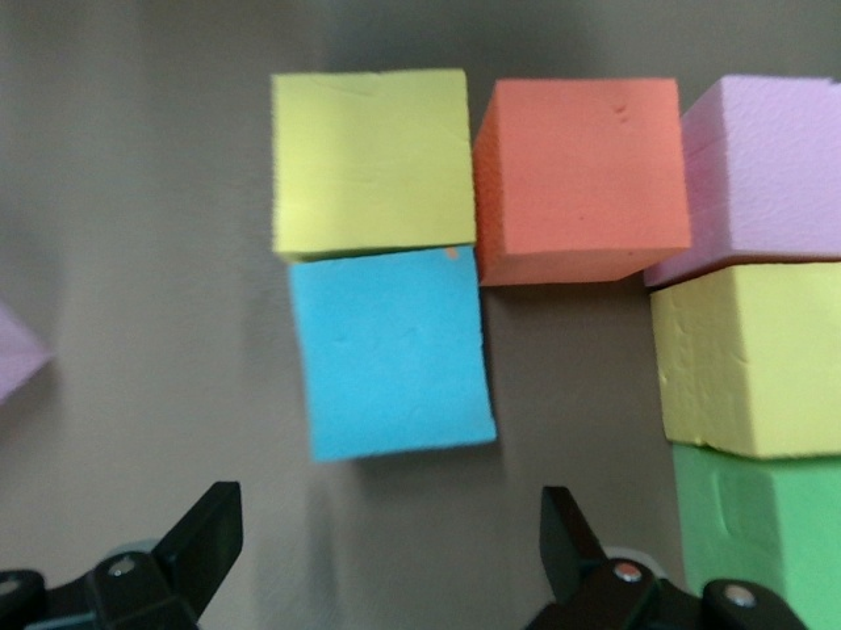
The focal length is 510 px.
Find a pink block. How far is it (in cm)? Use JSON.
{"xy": [775, 171], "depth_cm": 16.4}
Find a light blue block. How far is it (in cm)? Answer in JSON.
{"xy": [392, 355], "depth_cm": 15.6}
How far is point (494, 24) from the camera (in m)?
0.231
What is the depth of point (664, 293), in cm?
21.0
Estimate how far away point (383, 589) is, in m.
0.205
